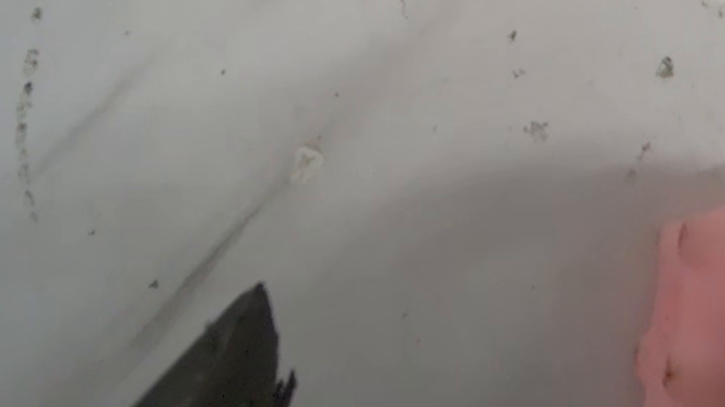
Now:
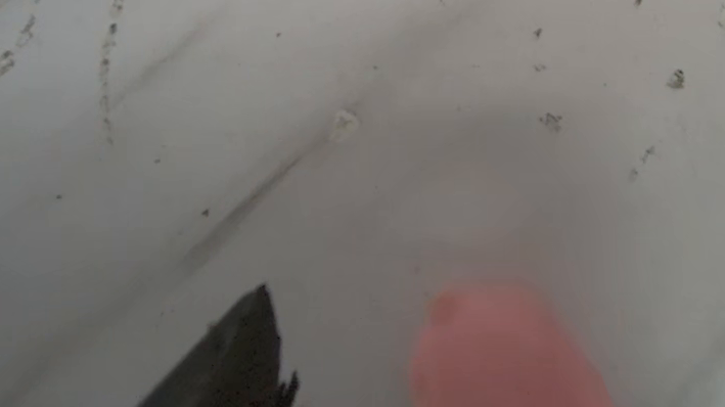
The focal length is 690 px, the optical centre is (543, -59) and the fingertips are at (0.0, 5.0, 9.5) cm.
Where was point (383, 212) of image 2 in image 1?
[360, 254]
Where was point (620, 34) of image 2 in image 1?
[600, 27]
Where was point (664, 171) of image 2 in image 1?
[662, 167]
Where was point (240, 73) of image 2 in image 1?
[183, 119]
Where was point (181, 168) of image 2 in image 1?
[121, 237]
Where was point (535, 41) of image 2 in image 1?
[510, 45]
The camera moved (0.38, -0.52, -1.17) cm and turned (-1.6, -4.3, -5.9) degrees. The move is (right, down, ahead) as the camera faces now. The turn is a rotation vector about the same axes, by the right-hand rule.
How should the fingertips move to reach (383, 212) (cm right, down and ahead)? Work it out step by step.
Same point in image 1: (360, 254)
Lens distortion: small
With the camera's turn undone = (360, 254) rotated by (1.6, 4.3, 5.9) degrees = (387, 208)
Disparity in x = 387 - 383 = 4 px, too small to triangulate
Depth ≈ 14.5 cm
Right of the camera ≈ -3.4 cm
Down from the camera ≈ 5.3 cm
Offset = (right, down, depth) - fingertips = (-3.4, 5.3, 14.5) - (0.0, 5.0, 9.5) = (-3.4, 0.3, 5.0) cm
Is that point where the fingertips would close? no
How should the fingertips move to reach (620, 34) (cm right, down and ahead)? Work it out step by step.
Same point in image 1: (600, 27)
Lens distortion: small
With the camera's turn undone = (600, 27) rotated by (1.6, 4.3, 5.9) degrees = (644, 16)
Disparity in x = 644 - 620 = 24 px
Pixels from centre = 644 - 543 = 101 px
Depth = (focal length · move right - pixels from centre · move ahead) / disparity = (690 · 0.38 - 101 · (-1.17)) / 24 = (262.2 - (-118.17)) / 24 = 380.37 / 24 = 15.8 cm
Right of the camera = (x - centre x) · depth / focal length = (620 - 543) · 15.8 / 690 = 1.8 cm
Down from the camera = (y - centre y) · depth / focal length = (34 - (-59)) · 15.8 / 690 = 2.1 cm
Offset = (right, down, depth) - fingertips = (1.8, 2.1, 15.8) - (0.0, 5.0, 9.5) = (1.8, -2.9, 6.3) cm
Is that point where the fingertips would close? no
